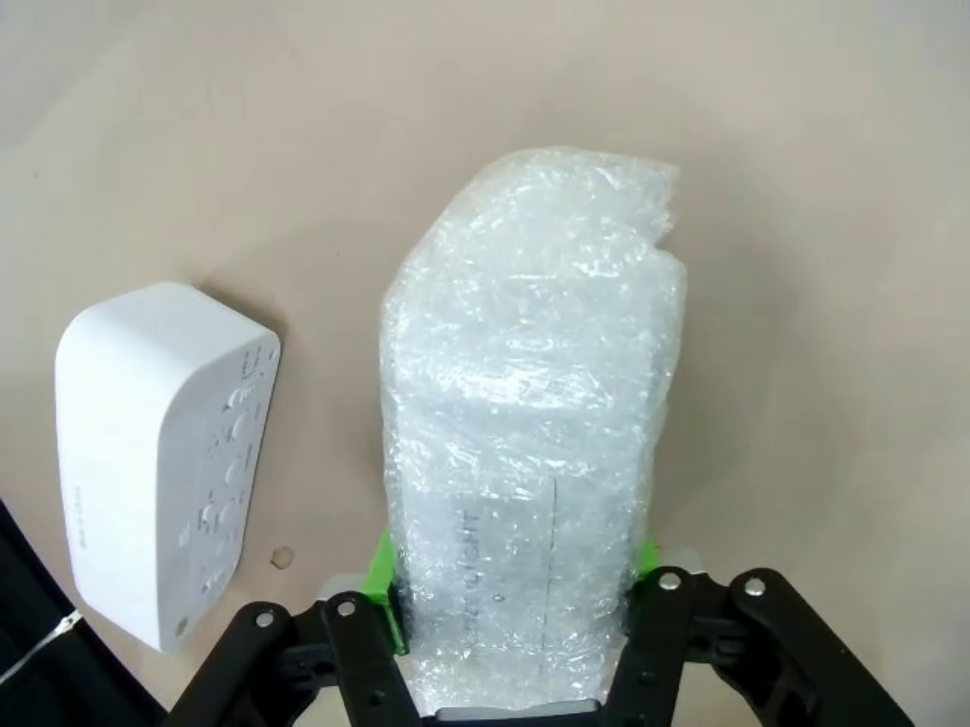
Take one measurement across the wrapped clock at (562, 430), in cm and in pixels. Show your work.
Physical span ≈ 5.2 cm
Edge pixels: (384, 430), (660, 430)
Apparent span = 660 - 384 = 276 px
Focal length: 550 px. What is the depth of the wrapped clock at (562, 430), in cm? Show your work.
Distance from the camera = focal length * physical span / apparent span = 550 * 5.2 / 276 = 10.4 cm
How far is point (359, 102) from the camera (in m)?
0.160
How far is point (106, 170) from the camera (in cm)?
18.2
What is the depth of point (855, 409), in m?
0.162
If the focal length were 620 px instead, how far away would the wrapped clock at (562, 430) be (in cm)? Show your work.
Distance from the camera = focal length * physical span / apparent span = 620 * 5.2 / 276 = 11.7 cm
